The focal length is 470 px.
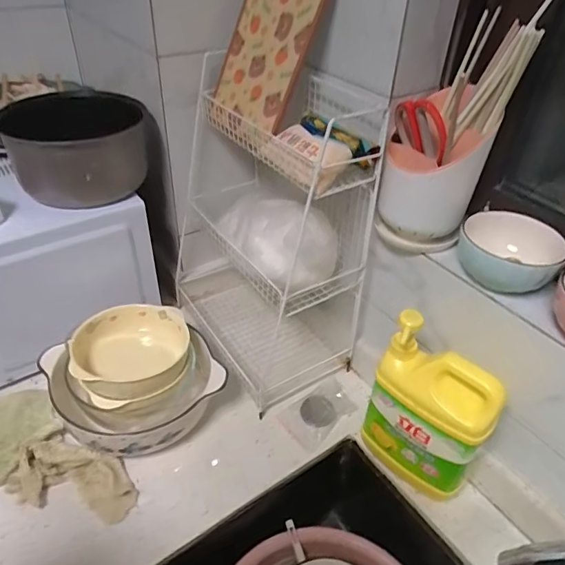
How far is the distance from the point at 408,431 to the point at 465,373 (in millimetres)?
114

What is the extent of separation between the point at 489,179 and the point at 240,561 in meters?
0.611

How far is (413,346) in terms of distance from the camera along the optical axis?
0.579 m

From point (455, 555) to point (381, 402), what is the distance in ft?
0.747

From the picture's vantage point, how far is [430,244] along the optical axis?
616 millimetres

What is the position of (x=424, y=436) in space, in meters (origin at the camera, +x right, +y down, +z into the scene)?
(0.173, 0.187, 0.577)

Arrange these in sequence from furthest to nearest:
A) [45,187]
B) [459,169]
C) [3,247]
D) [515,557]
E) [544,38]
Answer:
[45,187]
[3,247]
[459,169]
[544,38]
[515,557]

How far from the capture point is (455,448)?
55.8cm

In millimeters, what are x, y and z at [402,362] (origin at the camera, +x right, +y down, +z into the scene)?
(147, 97, 578)

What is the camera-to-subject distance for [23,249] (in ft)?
2.103

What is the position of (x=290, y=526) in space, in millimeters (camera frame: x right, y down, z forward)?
(12, 354, 690)

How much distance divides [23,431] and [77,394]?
0.119 m

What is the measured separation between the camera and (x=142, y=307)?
29.60 inches

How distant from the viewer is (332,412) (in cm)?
72.9

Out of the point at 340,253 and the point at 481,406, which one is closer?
the point at 481,406

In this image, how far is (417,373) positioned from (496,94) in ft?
1.075

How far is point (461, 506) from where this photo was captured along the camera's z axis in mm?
637

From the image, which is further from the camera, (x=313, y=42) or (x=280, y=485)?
(x=280, y=485)

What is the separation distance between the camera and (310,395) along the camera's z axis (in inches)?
30.77

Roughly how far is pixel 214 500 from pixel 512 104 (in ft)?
2.001

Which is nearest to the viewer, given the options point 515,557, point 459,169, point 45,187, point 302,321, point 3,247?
point 515,557

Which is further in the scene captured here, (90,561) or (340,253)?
(340,253)

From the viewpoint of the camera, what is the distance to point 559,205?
559mm
